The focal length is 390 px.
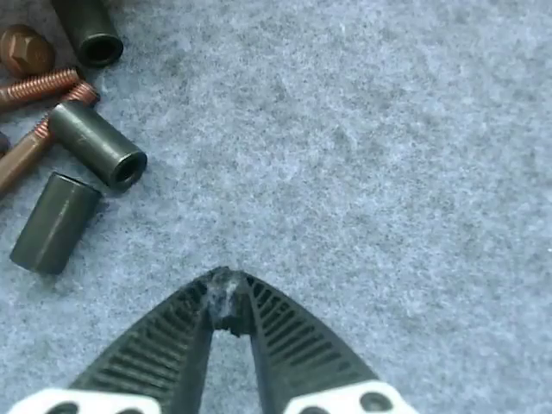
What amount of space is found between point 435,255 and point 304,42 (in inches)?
4.20

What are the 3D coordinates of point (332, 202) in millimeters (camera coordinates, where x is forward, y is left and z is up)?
(162, -21, 2)

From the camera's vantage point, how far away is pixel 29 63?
15.9cm

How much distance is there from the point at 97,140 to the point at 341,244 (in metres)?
0.105

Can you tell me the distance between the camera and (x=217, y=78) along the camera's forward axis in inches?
6.66

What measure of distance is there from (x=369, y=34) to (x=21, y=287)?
0.588 ft

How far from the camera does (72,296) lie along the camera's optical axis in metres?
0.157

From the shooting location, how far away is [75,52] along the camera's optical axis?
0.165 metres

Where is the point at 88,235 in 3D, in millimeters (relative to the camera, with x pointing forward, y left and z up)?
(162, 80, -12)

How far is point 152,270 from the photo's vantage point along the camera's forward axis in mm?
157

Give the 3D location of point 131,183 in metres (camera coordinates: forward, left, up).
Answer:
(0.162, 0.063, 0.010)

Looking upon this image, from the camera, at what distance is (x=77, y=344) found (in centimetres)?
15.5

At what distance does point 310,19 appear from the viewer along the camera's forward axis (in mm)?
172

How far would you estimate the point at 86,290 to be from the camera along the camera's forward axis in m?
0.158

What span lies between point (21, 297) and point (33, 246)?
2.4 centimetres

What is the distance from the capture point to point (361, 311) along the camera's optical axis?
159 mm

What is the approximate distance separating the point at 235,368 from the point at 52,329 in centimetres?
7.5

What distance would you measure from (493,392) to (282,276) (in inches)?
3.64
